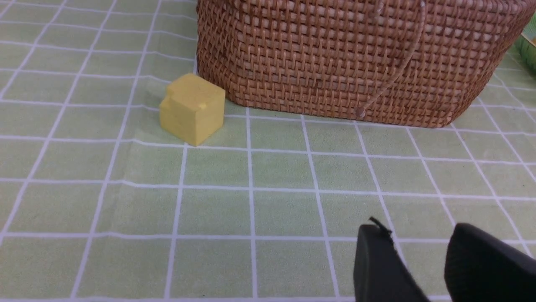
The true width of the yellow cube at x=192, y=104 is 5.0 cm.
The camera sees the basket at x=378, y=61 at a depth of 29.3 cm.
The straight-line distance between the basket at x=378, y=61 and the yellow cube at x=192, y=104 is 14.6 cm.
